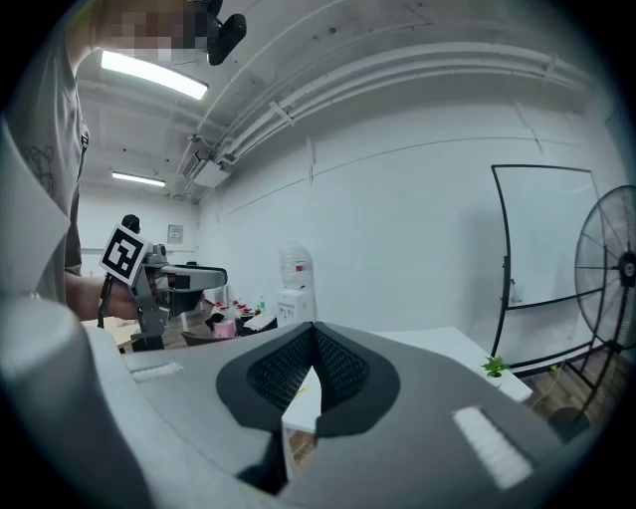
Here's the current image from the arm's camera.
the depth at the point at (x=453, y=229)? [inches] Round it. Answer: 35 inches
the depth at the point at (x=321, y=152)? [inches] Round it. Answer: 59 inches
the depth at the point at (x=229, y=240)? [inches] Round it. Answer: 103 inches
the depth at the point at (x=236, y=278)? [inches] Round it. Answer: 97 inches
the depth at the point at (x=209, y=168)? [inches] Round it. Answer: 82 inches
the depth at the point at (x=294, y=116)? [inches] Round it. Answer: 49 inches
